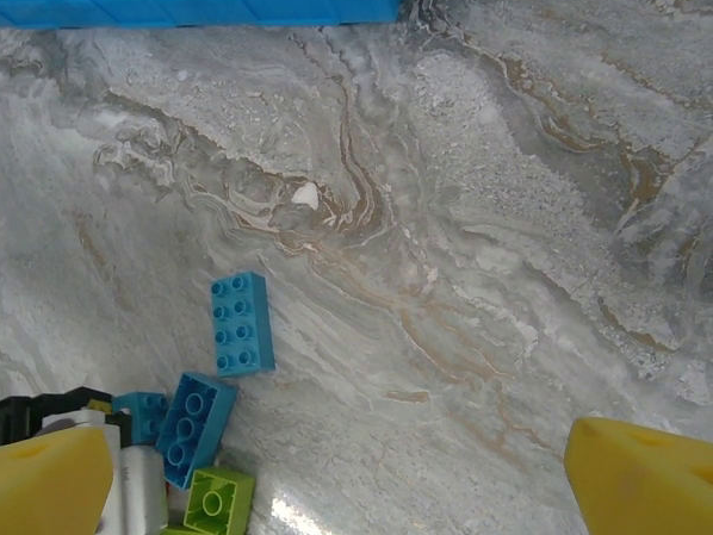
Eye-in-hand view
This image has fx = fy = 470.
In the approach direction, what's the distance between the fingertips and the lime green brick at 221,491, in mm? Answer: 120 millimeters
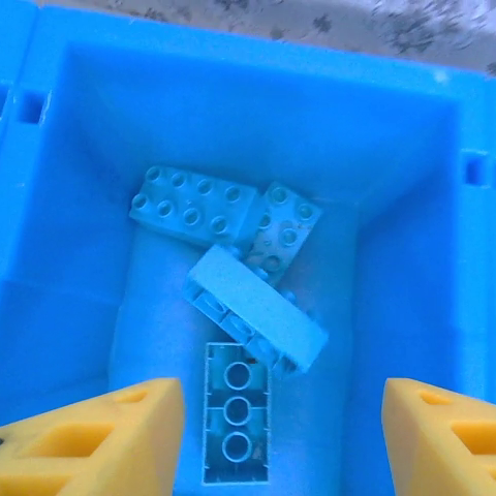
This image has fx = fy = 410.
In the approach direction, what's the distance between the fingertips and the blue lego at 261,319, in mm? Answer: 75 millimeters
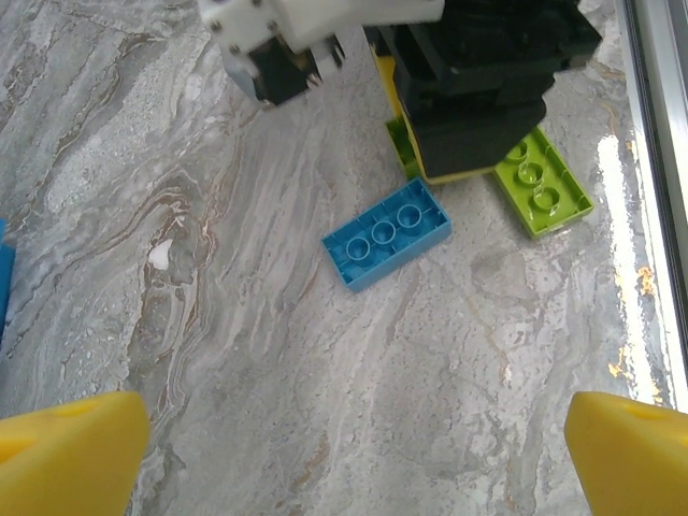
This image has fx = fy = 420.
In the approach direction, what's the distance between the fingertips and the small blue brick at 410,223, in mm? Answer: 146 millimeters
